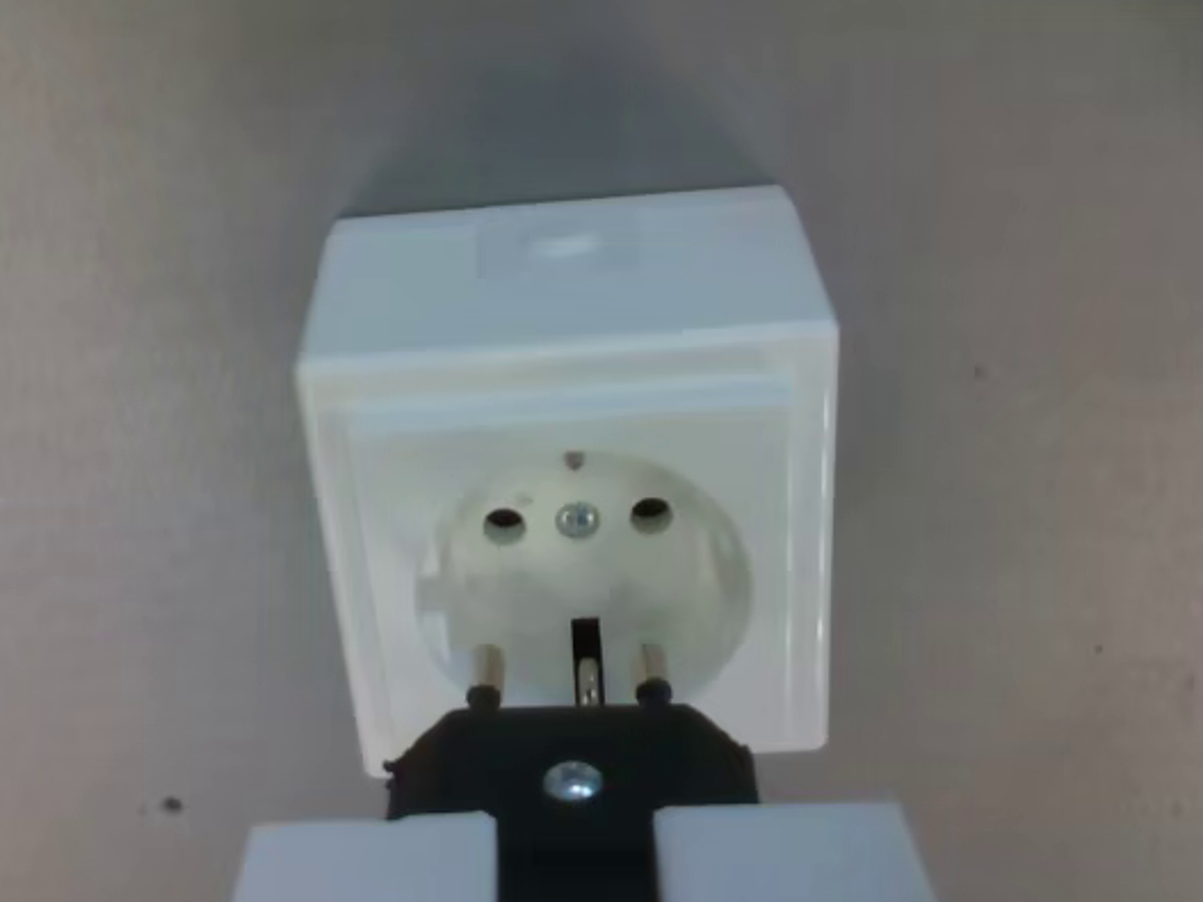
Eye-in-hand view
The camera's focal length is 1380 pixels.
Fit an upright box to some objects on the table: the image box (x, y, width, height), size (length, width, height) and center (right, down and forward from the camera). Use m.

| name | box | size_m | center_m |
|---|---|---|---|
| white power socket | [297, 187, 541, 589] | [0.059, 0.058, 0.051] | [-0.004, 0.001, 0.184] |

